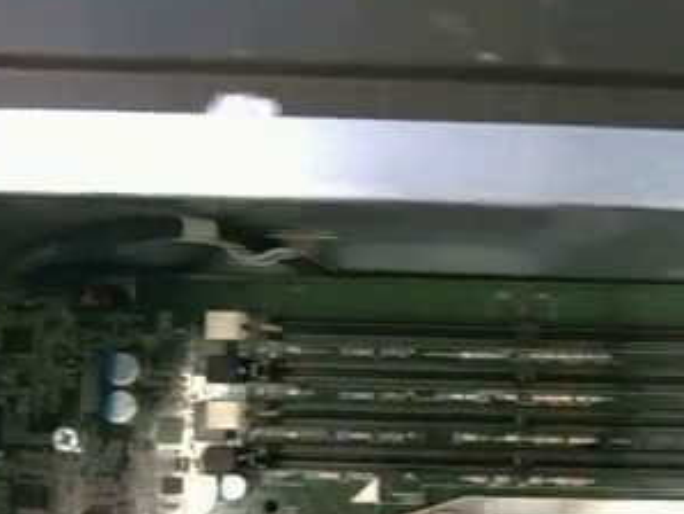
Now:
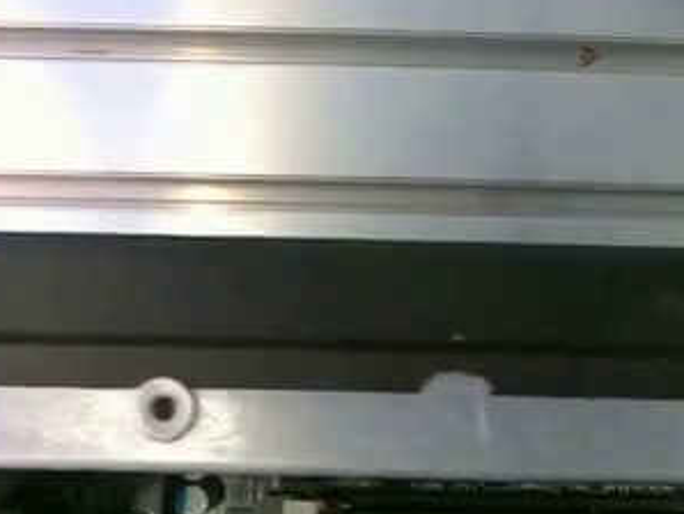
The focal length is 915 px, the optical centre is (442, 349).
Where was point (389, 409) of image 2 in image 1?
[176, 130]
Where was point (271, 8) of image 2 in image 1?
out of view
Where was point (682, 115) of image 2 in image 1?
hidden
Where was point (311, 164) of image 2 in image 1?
hidden
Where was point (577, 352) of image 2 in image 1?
[361, 74]
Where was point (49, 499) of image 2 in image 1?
out of view
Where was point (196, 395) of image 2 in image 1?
out of view
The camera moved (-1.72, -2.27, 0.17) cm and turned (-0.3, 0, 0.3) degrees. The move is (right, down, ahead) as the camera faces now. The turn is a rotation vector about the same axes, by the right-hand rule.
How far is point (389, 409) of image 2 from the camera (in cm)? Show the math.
In image 1: (176, 130)
Lens distortion: small
Corrected for the turn = (176, 130) rotated by (0.3, 0, -0.3) degrees = (175, 126)
Shift in y = 126 - 409 = -283 px
Pixels from centre = 126 - 349 = -223 px
Depth = (focal length * move down - pixels from centre * move ahead) / shift = (915 * (-2.27) - (-223) * 0.17) / (-283) = (-2077.05 - (-37.91)) / (-283) = -2039.14 / (-283) = 7.2 cm
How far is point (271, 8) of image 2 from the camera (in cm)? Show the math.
In image 1: out of view, so can't triangulate
Depth: about 24.4 cm
